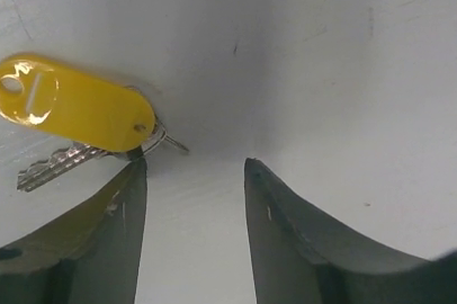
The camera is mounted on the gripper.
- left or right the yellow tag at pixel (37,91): left
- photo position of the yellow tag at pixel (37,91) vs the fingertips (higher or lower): higher
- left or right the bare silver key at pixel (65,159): left
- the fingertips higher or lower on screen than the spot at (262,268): higher
